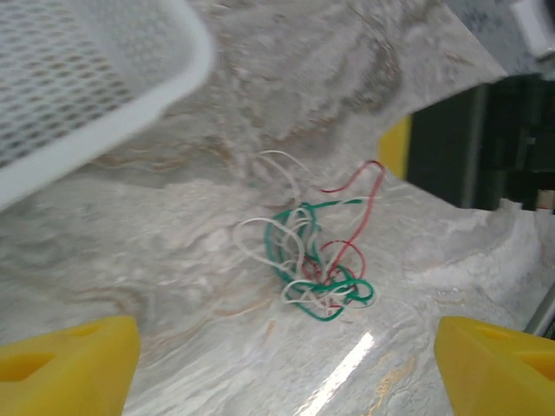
[request] distance from fingertips to the white basket at (93, 69)? (in cm) Round it.
[reply] 32 cm.
